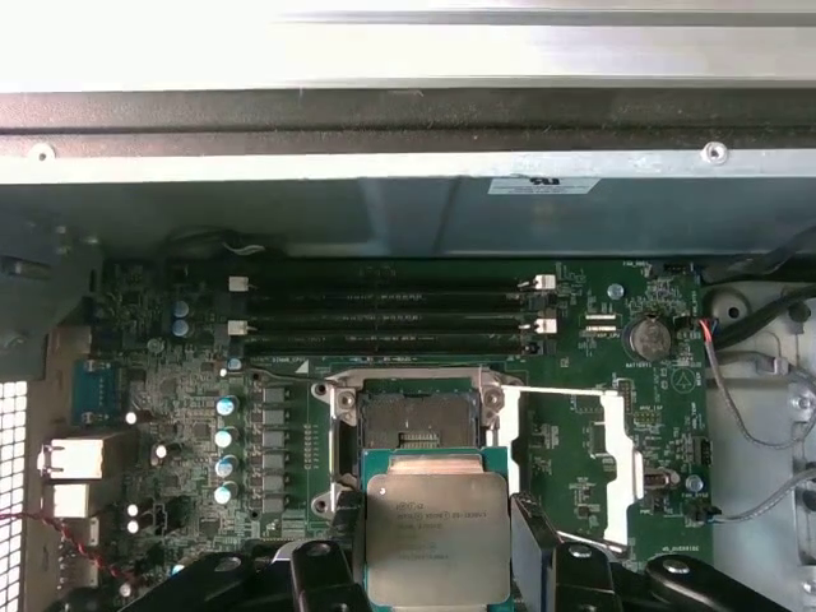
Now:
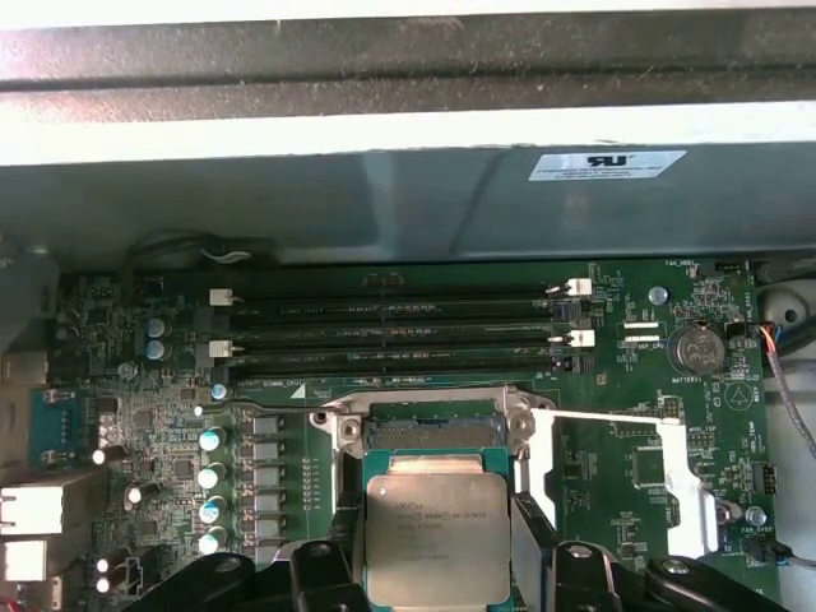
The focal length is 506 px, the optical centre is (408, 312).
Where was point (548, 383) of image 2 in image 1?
[518, 364]
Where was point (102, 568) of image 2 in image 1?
[132, 512]
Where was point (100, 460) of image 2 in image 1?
[132, 421]
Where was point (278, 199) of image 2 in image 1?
[291, 203]
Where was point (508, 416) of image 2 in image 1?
[482, 392]
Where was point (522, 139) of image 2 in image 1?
[462, 172]
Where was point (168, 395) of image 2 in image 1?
[190, 368]
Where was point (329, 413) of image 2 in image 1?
[328, 386]
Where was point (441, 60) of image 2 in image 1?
[409, 118]
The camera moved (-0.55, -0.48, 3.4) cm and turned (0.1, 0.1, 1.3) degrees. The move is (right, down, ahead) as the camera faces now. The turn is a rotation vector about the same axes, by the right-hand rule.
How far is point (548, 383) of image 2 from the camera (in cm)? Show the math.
Match in image 1: (518, 364)
Lens distortion: small
Without the rotation = (518, 364) rotated by (-0.1, -0.1, -1.3) degrees = (518, 362)
Disparity in x = 518 - 548 = -30 px
Pixels from centre = 518 - 408 = 110 px
Depth = (focal length · move right - pixels from centre · move ahead) / disparity = (506 · (-0.55) - 110 · 3.4) / (-30) = (-278.3 - 374) / (-30) = -652.3 / (-30) = 21.7 cm
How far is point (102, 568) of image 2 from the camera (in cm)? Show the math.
Match in image 1: (132, 512)
Lens distortion: small
Without the rotation = (132, 512) rotated by (-0.1, -0.1, -1.3) degrees = (135, 519)
Disparity in y = 519 - 568 = -49 px
Pixels from centre = 519 - 312 = 207 px
Depth = (focal length · move down - pixels from centre · move ahead) / disparity = (506 · (-0.48) - 207 · 3.4) / (-49) = (-242.88 - 703.8) / (-49) = -946.68 / (-49) = 19.3 cm
